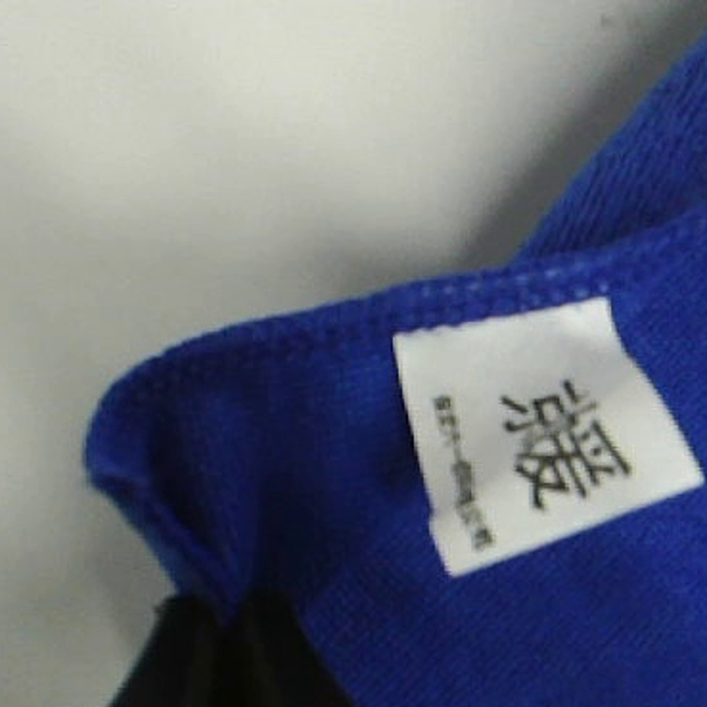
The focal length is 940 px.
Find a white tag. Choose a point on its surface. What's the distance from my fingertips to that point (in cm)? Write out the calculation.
Where the fingertips would meet: pixel (218, 666), depth ≈ 12.1 cm
White tag: pixel (543, 433), depth ≈ 15.1 cm
Forward = object depth - fingertip depth = 15.1 - 12.1 = 3.0 cm
Right of the fingertips ≈ 5.2 cm
Down from the fingertips ≈ -2.9 cm
Total distance = √(forward² + right² + down²) = √(3.0² + 5.2² + (-2.9)²) = 6.7 cm
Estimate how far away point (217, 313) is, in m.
0.17
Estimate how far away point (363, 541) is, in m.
0.15
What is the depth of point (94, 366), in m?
0.16
